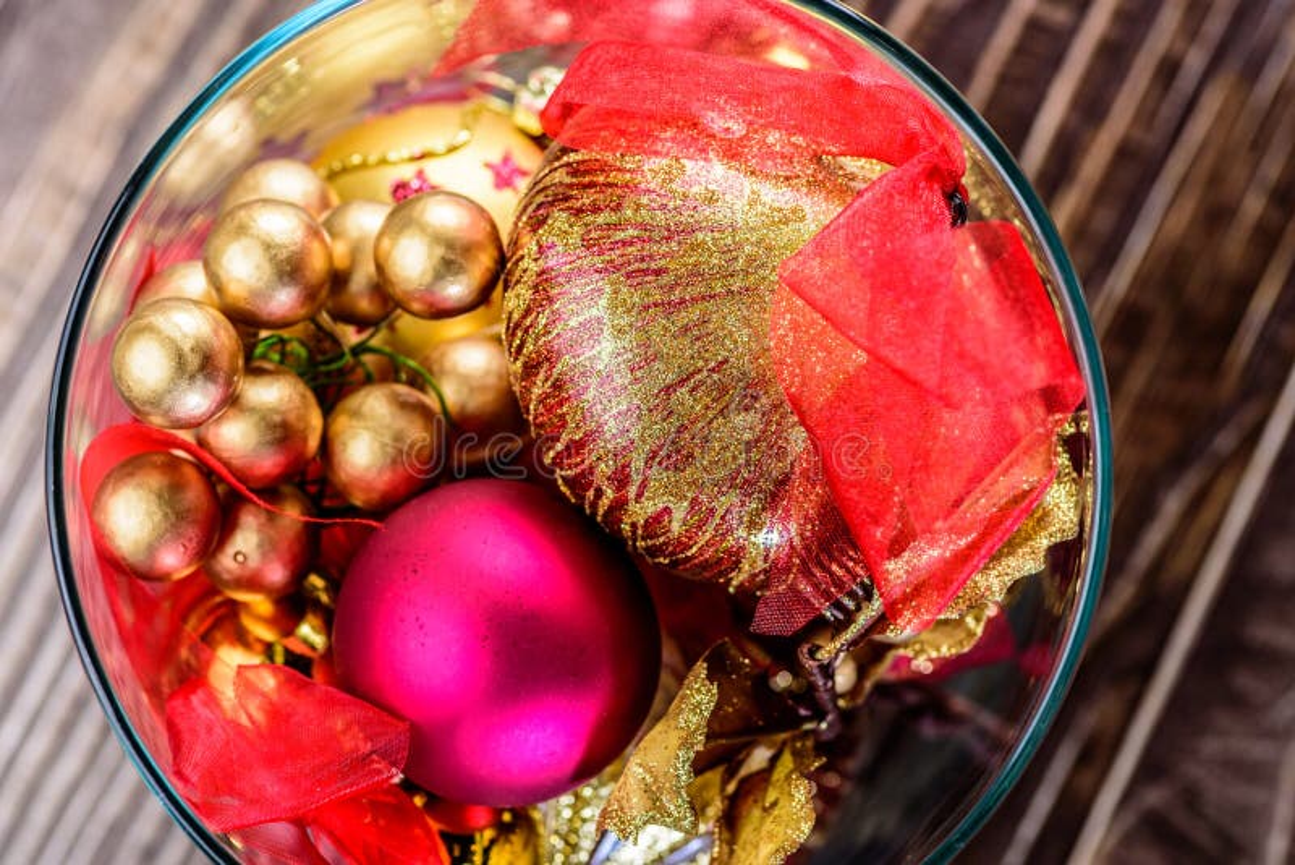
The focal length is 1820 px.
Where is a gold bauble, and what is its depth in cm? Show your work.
Location: (452, 170)
Edges: (321, 151), (539, 161)
Apparent size = sqrt((539 - 321)**2 + (161 - 151)**2) = 218 px
True size ~ 4.7 cm
Depth = focal length * true size / apparent size = 1820 * 4.7 / 218 = 39.2 cm
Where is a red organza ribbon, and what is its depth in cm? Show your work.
Location: (868, 305)
Edges: (698, 52), (1014, 528)
Apparent size = sqrt((1014 - 698)**2 + (528 - 52)**2) = 571 px
True size ~ 10.0 cm
Depth = focal length * true size / apparent size = 1820 * 10.0 / 571 = 31.9 cm
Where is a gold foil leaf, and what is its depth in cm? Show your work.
Location: (664, 765)
Edges: (628, 839), (709, 655)
Apparent size = sqrt((709 - 628)**2 + (839 - 655)**2) = 201 px
True size ~ 3.8 cm
Depth = focal length * true size / apparent size = 1820 * 3.8 / 201 = 34.4 cm
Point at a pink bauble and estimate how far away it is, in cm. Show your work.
Location: (499, 642)
Edges: (392, 515), (606, 765)
Apparent size = sqrt((606 - 392)**2 + (765 - 515)**2) = 329 px
True size ~ 6.2 cm
Depth = focal length * true size / apparent size = 1820 * 6.2 / 329 = 34.3 cm
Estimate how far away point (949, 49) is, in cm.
43.8
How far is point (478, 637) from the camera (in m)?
0.337
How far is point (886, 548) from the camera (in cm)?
32.0
